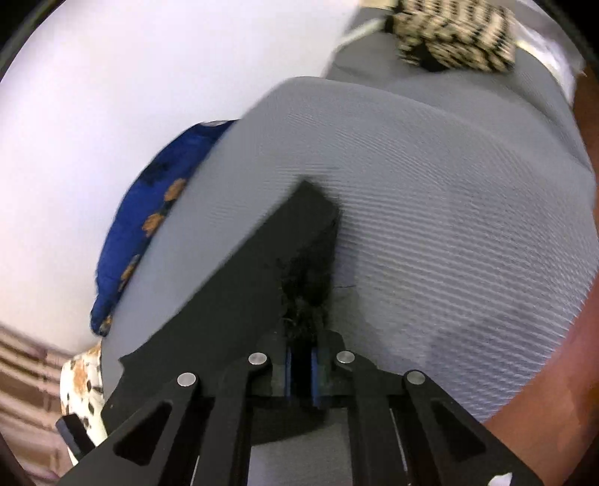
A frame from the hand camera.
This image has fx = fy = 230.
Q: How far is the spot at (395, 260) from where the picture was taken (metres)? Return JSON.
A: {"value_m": 0.149}
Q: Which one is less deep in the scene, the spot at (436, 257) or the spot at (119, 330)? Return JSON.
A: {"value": "spot at (436, 257)"}
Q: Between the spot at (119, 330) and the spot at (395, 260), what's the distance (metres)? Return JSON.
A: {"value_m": 0.701}
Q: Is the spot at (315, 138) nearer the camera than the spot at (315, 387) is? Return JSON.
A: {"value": false}
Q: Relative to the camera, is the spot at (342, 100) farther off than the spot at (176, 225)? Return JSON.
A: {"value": false}
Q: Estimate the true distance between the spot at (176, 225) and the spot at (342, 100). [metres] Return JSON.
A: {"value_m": 0.373}
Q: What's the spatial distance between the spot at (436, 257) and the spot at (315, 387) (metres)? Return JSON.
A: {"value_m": 0.115}
